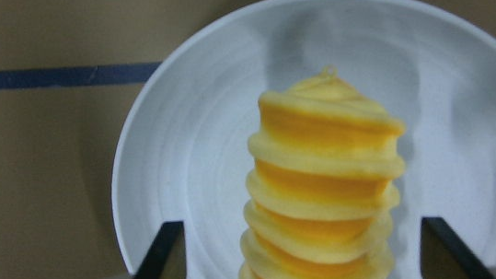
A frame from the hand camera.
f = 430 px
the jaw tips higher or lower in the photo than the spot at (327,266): Higher.
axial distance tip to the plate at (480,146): 3.1 cm.
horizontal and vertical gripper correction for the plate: 8.1 cm to the right and 2.4 cm up.
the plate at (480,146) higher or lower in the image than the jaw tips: Higher.
